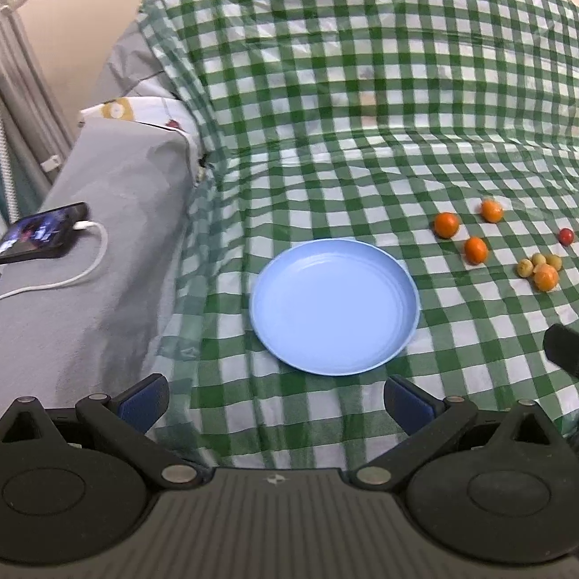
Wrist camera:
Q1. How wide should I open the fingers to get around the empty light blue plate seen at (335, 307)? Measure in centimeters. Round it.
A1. 20

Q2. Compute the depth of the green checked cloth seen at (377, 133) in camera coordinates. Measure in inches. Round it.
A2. 24

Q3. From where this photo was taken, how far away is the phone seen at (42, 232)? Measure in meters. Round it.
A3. 0.31

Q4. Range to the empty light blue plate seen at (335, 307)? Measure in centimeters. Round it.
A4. 39

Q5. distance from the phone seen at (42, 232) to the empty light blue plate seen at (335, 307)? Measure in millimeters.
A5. 360

